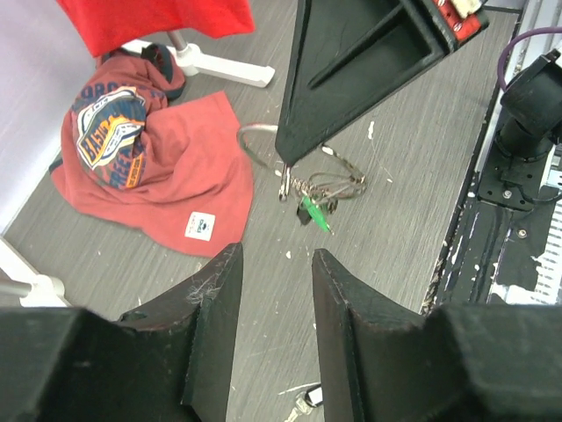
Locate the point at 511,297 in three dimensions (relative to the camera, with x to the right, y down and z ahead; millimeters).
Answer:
(283, 105, 419)

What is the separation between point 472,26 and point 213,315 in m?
0.125

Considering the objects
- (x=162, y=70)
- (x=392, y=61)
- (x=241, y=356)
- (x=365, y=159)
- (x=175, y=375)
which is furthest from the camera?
(x=162, y=70)

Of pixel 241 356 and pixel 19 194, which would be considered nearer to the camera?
pixel 241 356

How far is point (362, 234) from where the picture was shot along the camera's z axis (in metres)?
0.487

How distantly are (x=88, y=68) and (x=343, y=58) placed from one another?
2.386 feet

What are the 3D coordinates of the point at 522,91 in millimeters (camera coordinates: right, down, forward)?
(264, -132, 372)

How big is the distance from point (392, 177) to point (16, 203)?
0.673 meters

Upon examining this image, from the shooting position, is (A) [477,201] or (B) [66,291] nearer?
(A) [477,201]

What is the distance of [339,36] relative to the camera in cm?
14.0

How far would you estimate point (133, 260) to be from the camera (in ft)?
1.799

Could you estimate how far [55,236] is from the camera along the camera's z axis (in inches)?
23.46

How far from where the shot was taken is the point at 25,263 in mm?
574

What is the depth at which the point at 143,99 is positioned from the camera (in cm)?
58.6

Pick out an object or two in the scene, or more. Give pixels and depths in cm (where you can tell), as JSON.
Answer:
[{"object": "keyring", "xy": [256, 145]}, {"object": "black-and-white key", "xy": [309, 400], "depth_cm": 42.5}, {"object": "crumpled red shirt", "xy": [149, 149], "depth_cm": 54.6}]

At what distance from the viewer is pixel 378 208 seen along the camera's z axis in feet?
1.624

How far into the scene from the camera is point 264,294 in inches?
19.15

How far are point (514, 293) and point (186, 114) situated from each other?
53.9 cm
